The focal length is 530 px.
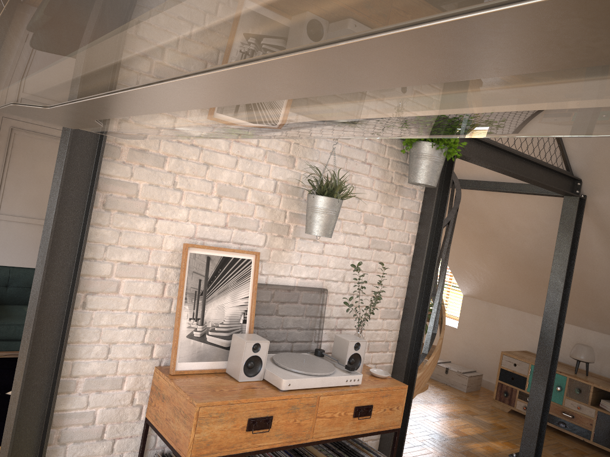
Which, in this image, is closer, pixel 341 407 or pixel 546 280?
pixel 341 407

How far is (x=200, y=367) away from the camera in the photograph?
7.96ft

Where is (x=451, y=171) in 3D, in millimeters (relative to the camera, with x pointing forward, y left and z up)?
(3473, -962, 231)

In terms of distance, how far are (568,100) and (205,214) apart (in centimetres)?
236

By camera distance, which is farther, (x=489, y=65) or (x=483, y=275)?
(x=483, y=275)

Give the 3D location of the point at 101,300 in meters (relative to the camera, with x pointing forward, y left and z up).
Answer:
(2.25, 0.87, -0.40)

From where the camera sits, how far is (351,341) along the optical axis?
2805 mm

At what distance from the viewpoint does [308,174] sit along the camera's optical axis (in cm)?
286

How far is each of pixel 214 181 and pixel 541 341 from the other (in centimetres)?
352

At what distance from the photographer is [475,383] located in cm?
655

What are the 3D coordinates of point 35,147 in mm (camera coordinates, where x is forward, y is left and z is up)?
(6297, 3216, 702)

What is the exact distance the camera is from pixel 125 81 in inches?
14.0

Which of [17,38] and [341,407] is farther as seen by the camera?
[341,407]

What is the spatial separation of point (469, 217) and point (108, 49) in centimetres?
602

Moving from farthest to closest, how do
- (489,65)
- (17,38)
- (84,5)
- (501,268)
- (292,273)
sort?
(501,268), (292,273), (17,38), (84,5), (489,65)

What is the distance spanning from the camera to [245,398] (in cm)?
220

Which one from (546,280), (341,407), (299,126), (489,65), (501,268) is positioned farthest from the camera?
(501,268)

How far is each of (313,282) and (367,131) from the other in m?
2.63

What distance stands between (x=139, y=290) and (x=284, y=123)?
2.12 m

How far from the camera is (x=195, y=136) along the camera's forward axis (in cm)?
61

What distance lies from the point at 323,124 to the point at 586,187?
485cm

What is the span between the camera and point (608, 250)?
4918mm

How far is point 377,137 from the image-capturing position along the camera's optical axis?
394 millimetres
